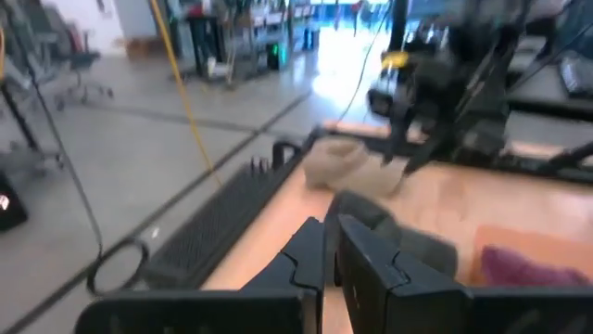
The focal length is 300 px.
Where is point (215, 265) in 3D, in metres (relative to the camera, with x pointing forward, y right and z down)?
(0.430, -0.120, 0.137)

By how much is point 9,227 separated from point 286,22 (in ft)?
16.079

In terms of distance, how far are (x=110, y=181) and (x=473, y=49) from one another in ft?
8.410

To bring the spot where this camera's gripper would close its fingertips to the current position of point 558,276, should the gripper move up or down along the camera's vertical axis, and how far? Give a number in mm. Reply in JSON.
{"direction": "down", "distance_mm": 83}

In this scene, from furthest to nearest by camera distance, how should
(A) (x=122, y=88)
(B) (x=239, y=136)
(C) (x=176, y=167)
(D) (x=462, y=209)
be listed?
(A) (x=122, y=88)
(B) (x=239, y=136)
(C) (x=176, y=167)
(D) (x=462, y=209)

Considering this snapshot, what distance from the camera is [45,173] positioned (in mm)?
2407

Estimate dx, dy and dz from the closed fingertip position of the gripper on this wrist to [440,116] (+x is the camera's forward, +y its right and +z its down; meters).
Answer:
(0.255, 0.163, -0.084)

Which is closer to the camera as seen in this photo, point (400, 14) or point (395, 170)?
point (395, 170)

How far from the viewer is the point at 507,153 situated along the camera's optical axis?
0.669 meters

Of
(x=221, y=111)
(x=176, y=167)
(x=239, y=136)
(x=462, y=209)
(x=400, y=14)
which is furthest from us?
(x=221, y=111)

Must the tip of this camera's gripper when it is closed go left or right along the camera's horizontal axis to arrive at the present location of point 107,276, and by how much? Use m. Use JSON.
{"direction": "left", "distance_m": 0.966}

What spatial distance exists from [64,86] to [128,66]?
165.0 cm

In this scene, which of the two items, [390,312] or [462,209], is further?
[462,209]

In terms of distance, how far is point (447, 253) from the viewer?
0.394m

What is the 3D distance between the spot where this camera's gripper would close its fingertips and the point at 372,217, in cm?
32.3

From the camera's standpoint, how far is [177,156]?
2.619m

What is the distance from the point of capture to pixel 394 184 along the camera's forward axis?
0.570 m

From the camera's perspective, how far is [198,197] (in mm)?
2091

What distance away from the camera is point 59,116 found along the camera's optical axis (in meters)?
3.542

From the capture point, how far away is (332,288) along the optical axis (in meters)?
0.398

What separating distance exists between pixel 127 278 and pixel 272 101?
279.9cm

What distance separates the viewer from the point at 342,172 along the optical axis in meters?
0.580

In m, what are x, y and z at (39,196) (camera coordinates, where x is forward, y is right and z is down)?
(2.138, -1.870, 0.188)

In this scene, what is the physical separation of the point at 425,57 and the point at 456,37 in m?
0.044

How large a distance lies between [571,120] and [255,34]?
191.08 inches

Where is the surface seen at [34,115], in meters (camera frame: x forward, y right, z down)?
(3.305, -2.942, -0.608)

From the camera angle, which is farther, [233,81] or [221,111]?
[233,81]
